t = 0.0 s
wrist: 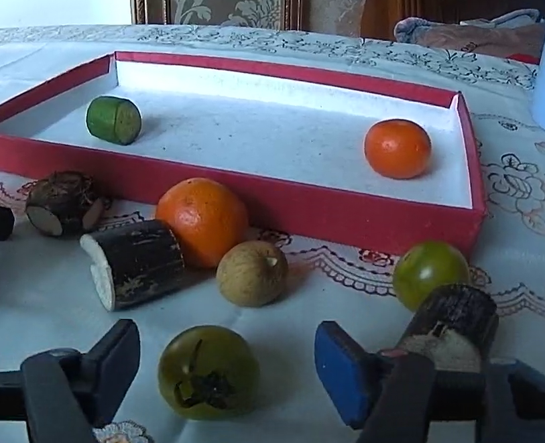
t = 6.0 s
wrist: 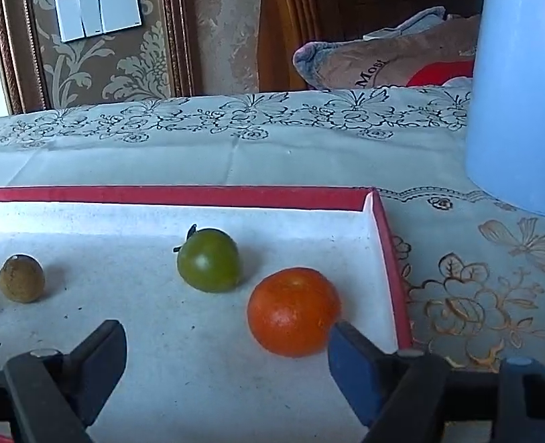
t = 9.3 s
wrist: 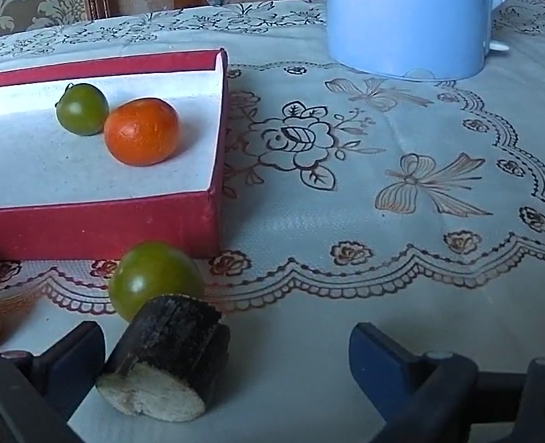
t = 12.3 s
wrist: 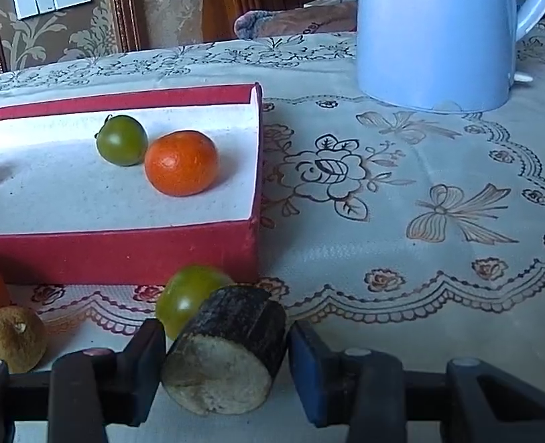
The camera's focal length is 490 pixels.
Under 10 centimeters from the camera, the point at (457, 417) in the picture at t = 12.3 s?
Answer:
yes
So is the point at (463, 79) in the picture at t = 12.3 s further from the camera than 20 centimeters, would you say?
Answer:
yes
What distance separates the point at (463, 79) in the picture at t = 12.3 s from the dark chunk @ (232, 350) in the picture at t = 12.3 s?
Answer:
The distance is about 35 centimeters.
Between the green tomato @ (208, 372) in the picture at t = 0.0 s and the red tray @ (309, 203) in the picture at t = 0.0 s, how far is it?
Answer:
My estimate is 11 centimeters.
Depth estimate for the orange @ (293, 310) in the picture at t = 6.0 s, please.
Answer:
It's about 22 centimeters away.
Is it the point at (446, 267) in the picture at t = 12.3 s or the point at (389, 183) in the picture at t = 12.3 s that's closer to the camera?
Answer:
The point at (446, 267) in the picture at t = 12.3 s sits closer.
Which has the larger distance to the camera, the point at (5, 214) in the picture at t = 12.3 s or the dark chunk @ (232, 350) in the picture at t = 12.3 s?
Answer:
The point at (5, 214) in the picture at t = 12.3 s, it's more distant.
